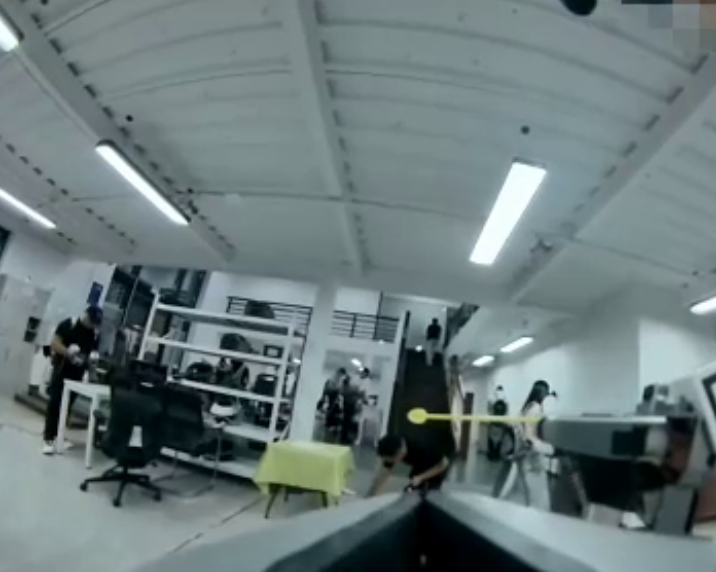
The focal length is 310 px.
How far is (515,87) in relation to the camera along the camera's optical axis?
5.093ft

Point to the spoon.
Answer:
(459,416)

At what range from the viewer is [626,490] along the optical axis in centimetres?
19.4

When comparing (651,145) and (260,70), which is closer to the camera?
(651,145)

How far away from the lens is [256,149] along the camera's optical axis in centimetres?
252.2

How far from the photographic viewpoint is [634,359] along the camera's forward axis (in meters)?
2.568

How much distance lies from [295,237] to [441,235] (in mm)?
1754

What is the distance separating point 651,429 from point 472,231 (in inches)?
120.06

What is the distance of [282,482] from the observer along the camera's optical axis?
2226 millimetres

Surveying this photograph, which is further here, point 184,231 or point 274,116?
point 184,231

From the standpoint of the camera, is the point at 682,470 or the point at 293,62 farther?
the point at 293,62

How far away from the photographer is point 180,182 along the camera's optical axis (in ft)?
10.058

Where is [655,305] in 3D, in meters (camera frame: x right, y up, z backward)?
(3.483, -0.085, -2.695)

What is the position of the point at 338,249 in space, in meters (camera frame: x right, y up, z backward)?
(-0.246, 0.453, -3.946)

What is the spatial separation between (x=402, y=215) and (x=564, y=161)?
152.8 cm

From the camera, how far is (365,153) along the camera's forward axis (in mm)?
2380

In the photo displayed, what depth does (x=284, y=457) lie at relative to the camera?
2.342 metres

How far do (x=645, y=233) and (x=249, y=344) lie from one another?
4.485 meters
